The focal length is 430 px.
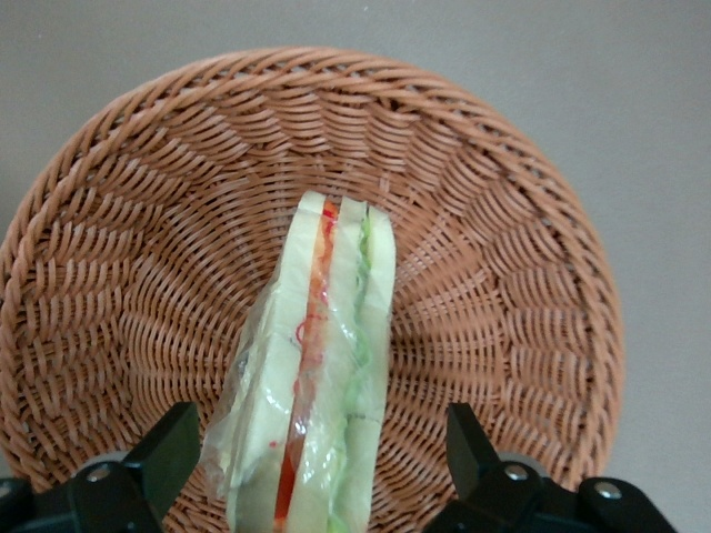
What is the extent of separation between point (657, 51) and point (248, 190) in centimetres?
23.0

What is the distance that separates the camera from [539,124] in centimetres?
23.3

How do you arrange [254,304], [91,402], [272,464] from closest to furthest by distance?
[272,464] → [254,304] → [91,402]

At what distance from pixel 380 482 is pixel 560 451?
10.0 centimetres

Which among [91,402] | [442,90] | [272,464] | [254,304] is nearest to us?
[272,464]

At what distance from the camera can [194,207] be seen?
232mm

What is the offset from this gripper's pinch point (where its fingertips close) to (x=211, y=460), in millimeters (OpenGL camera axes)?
(-47, -24, -10)

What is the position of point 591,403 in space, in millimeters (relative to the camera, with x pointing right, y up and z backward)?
(106, -60, -195)

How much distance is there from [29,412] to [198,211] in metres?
0.127

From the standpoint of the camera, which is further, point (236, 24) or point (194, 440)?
point (236, 24)

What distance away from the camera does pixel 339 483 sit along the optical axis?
0.132m

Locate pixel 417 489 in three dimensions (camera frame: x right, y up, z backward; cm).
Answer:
(3.4, -12.4, -24.6)

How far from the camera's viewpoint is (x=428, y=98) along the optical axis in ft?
0.592

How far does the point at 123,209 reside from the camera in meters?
0.215

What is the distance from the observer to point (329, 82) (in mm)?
182

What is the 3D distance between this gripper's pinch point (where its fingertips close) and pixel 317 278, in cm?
5.1

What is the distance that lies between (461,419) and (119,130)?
0.179 m

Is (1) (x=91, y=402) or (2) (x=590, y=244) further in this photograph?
(1) (x=91, y=402)

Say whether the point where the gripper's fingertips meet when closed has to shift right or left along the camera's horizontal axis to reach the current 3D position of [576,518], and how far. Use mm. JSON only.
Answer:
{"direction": "right", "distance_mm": 61}

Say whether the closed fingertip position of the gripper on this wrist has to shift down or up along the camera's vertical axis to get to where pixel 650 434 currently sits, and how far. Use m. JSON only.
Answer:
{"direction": "down", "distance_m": 0.043}

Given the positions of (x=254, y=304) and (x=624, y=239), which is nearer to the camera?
(x=254, y=304)

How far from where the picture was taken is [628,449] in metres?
0.253

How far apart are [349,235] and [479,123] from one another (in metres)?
0.073

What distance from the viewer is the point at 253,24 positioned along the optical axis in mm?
231

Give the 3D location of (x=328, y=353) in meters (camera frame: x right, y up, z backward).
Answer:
(-0.011, -0.029, -0.153)

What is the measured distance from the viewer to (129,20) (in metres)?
0.232

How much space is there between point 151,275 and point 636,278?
10.66 inches
